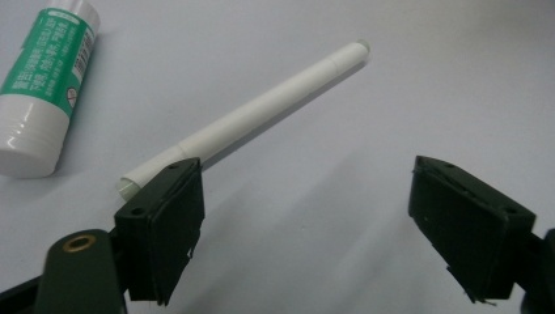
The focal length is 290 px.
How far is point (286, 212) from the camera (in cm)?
12.2
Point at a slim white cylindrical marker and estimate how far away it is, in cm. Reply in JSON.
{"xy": [225, 131], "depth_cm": 12.9}
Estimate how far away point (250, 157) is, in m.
0.134
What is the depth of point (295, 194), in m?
0.126
